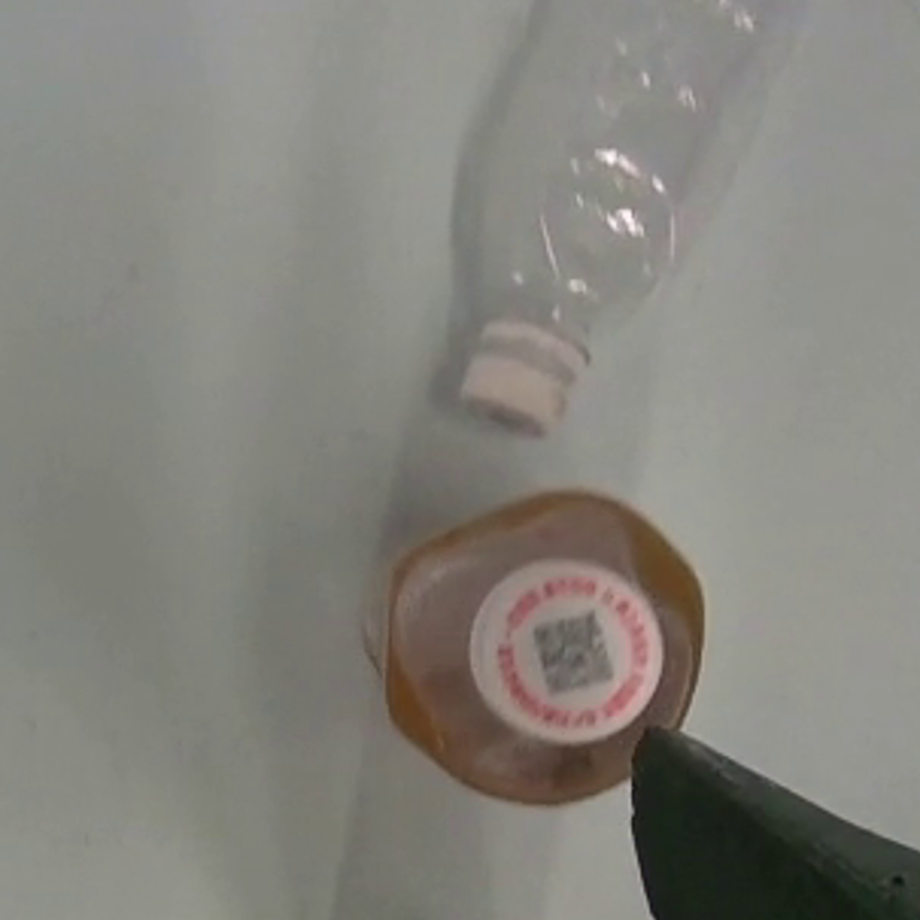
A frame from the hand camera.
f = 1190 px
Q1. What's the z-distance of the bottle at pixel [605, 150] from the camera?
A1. 32.8 cm

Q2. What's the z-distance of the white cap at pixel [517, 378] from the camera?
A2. 33.4 cm

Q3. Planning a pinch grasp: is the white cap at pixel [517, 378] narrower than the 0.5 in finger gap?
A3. no

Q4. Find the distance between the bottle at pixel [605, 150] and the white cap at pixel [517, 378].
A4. 6.7 cm

